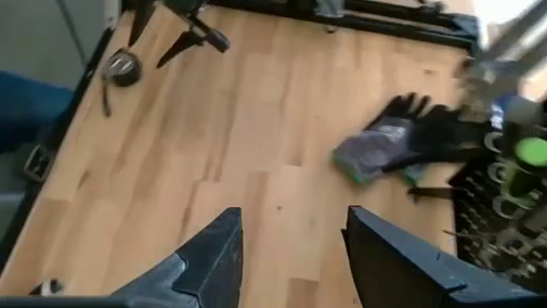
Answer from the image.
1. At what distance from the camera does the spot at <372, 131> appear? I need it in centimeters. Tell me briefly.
Close to 60.1 centimetres.
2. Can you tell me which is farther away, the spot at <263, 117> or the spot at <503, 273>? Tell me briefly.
The spot at <263, 117>, I'd say.
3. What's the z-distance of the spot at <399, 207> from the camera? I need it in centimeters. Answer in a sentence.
It's roughly 57.8 centimetres from the lens.
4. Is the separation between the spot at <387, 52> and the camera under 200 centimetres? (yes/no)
Yes.
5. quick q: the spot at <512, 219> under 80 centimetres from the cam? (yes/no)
Yes.
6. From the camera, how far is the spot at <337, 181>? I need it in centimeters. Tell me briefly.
58.9 centimetres from the camera.
